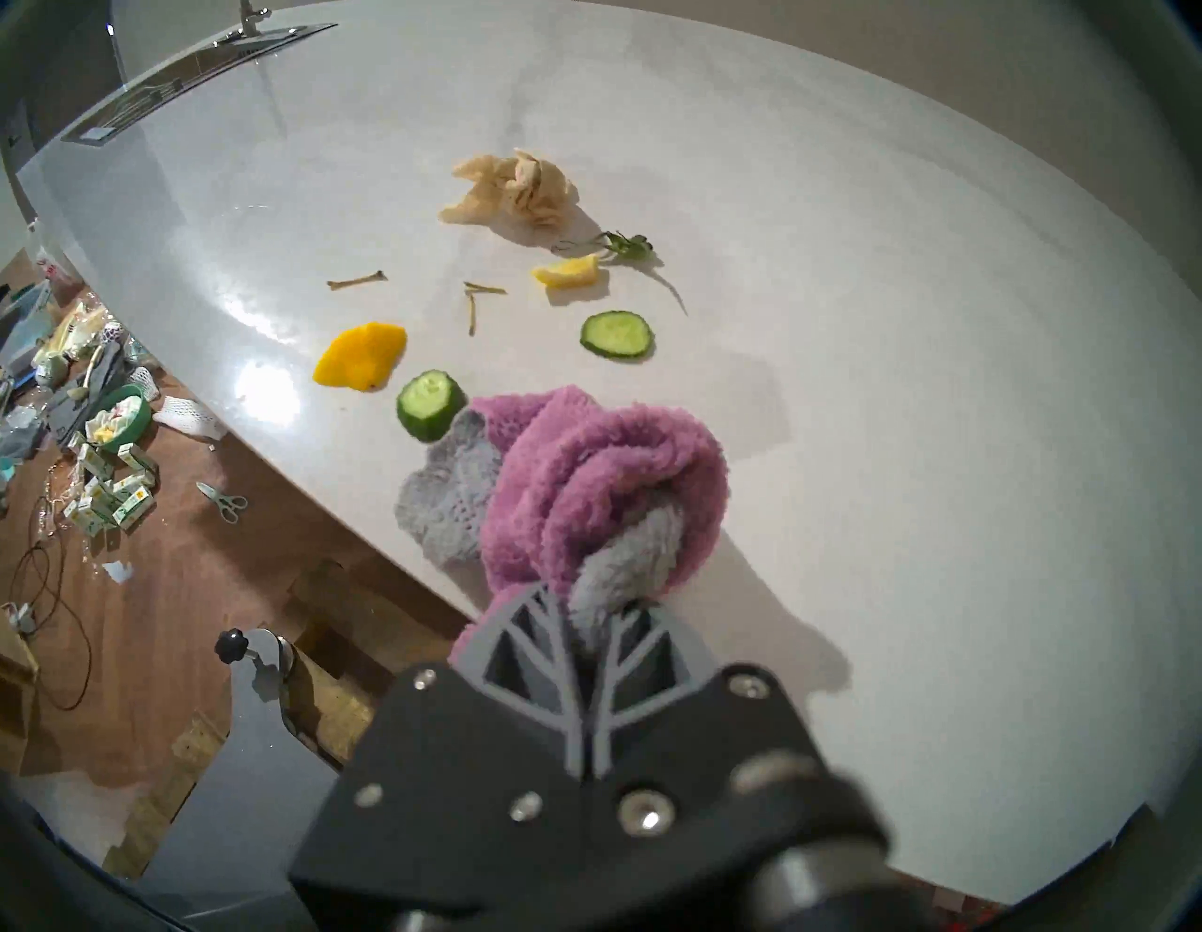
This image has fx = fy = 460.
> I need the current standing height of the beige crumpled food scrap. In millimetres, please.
30
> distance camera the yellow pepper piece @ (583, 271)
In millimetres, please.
213
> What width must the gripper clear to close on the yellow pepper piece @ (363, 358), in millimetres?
29
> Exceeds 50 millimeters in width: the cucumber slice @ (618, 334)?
Nope.
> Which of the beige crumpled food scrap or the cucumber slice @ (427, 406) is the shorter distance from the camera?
cucumber slice
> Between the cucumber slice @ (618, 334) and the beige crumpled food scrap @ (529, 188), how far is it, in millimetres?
98
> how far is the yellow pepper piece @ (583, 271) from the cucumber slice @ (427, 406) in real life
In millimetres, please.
101
